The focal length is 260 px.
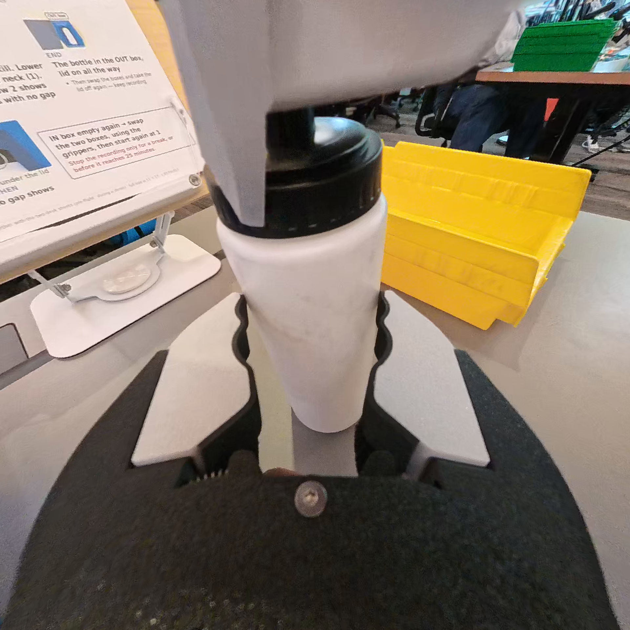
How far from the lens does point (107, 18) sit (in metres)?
0.249

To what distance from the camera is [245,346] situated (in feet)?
0.344

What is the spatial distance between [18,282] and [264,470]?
6.576 feet

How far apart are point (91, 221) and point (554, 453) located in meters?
0.423

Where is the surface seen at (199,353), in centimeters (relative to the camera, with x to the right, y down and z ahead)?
(-3.9, 1.3, 8.8)

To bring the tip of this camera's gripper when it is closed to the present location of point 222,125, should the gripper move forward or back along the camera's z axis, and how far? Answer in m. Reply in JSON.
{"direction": "back", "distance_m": 0.093}

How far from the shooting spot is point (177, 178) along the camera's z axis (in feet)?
0.937

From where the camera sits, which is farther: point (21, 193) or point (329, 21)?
point (21, 193)

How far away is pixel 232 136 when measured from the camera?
0.052 m

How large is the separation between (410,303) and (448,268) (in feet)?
0.227

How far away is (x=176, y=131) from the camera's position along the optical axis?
0.941 ft

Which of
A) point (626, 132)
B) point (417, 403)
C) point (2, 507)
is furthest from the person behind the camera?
point (626, 132)

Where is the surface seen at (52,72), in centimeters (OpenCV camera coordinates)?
(-22.6, -20.8, 22.7)

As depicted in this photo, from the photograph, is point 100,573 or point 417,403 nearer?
point 100,573

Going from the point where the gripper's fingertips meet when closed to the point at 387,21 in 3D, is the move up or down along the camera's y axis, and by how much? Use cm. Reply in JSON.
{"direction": "up", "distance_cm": 3.8}

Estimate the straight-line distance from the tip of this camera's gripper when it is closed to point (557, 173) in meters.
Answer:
0.372

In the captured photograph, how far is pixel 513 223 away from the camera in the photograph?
1.207 ft

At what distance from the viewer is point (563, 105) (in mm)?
1120

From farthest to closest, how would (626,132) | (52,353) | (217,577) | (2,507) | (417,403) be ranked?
(626,132) > (52,353) > (2,507) > (417,403) > (217,577)

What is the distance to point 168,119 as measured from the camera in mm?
282

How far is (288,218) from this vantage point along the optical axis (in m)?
0.082

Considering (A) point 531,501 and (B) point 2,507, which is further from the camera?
(B) point 2,507

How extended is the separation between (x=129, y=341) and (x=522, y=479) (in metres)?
0.365

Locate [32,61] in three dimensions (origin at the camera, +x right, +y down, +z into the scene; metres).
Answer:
(-0.235, -0.210, 0.220)

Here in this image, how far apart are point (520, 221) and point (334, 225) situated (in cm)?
40.0

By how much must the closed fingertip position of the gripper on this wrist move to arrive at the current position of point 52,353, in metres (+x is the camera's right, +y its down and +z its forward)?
(-0.296, 0.054, 0.156)

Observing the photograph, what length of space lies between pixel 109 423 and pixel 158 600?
1.68 inches
